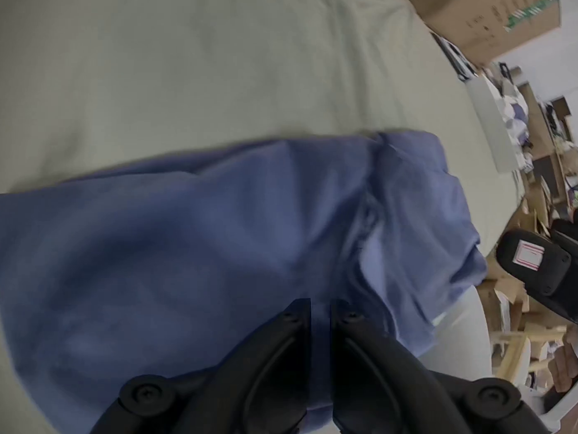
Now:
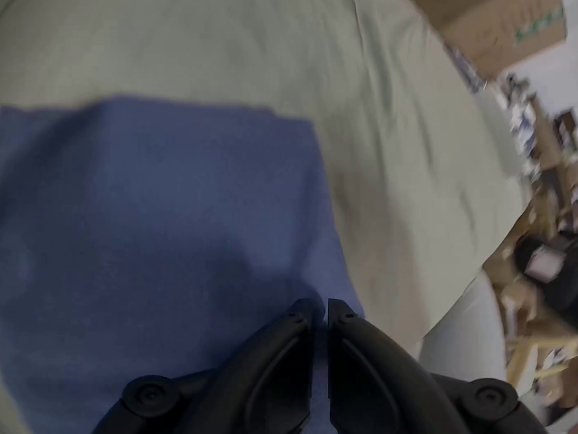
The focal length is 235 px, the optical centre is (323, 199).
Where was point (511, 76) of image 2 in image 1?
[502, 65]
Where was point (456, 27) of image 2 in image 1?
[445, 15]
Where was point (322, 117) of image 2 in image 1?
[280, 126]
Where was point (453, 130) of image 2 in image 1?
[441, 126]
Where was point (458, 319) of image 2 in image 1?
[447, 330]
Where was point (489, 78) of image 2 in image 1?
[480, 67]
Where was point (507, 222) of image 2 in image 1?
[501, 219]
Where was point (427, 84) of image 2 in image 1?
[412, 76]
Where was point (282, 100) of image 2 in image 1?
[231, 110]
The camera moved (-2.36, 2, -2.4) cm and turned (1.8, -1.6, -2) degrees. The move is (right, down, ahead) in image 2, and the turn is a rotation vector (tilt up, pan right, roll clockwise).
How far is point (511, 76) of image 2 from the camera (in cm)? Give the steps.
Match in image 1: (502, 65)
Lens distortion: too large to triangulate
Estimated depth ≈ 104.8 cm
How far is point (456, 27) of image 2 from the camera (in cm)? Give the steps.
Match in image 1: (445, 15)
Lens distortion: too large to triangulate
Estimated depth ≈ 51.9 cm
